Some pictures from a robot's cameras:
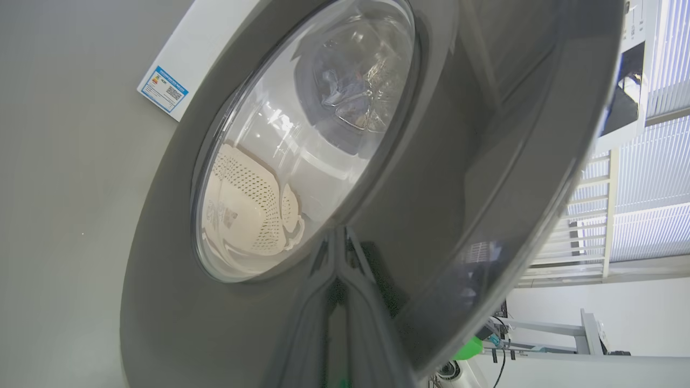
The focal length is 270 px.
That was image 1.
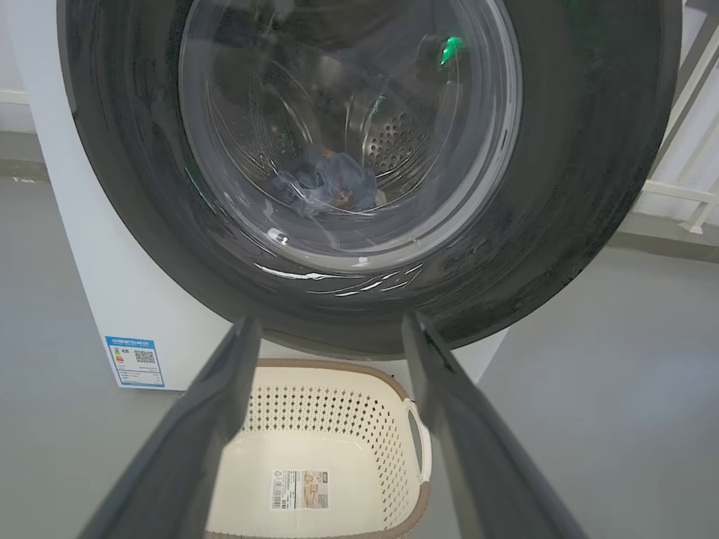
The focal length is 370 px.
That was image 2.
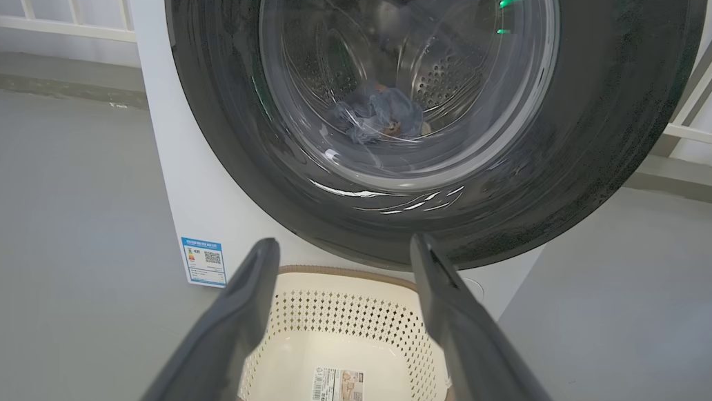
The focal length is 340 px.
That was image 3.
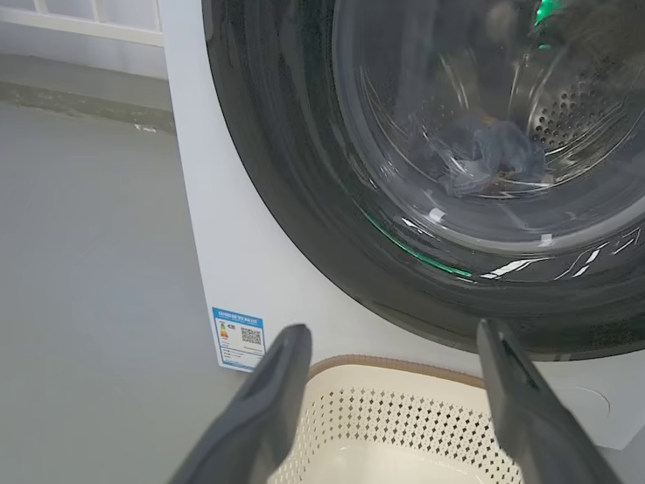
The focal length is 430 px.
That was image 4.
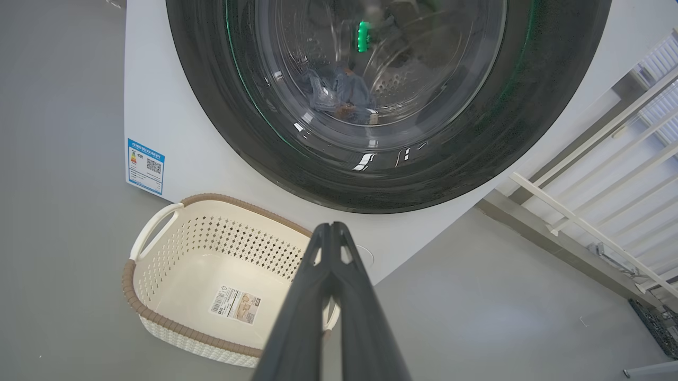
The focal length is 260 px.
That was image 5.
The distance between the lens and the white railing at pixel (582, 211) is 137.1 centimeters.
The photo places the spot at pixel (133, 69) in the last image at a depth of 35.4 centimeters.
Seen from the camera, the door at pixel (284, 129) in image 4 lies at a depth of 37.6 centimeters.
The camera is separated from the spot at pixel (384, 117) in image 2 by 38.5 centimeters.
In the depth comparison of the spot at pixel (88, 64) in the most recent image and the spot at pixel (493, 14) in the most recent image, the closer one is the spot at pixel (493, 14) in the most recent image.
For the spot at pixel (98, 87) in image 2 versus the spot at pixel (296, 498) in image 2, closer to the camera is the spot at pixel (98, 87) in image 2.
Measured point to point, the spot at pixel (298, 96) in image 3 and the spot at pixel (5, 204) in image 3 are 73.6 centimeters apart.
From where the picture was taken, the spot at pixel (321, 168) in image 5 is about 38.8 centimeters away.
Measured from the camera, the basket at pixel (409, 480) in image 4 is 49.8 centimeters away.
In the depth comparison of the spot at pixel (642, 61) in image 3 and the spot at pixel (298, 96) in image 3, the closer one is the spot at pixel (642, 61) in image 3.
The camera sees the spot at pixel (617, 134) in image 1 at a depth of 43.2 centimeters.
